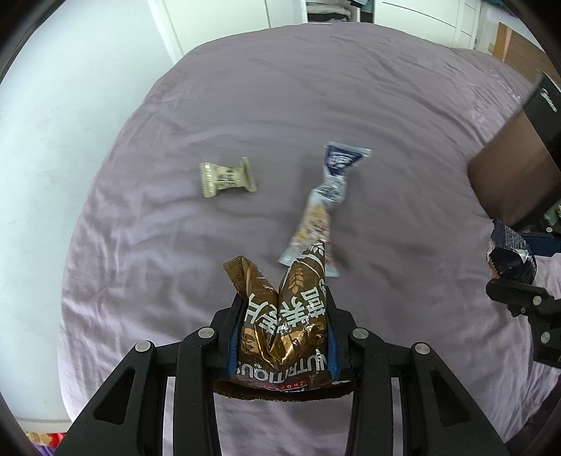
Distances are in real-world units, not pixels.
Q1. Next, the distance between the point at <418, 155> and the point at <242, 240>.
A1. 23.4 cm

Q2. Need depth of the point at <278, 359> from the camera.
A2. 7.0 cm

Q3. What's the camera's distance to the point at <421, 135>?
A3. 23.4 cm

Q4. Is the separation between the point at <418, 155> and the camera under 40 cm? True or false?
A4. true

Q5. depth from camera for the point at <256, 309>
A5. 8.4 cm

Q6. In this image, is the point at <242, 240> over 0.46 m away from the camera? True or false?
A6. false

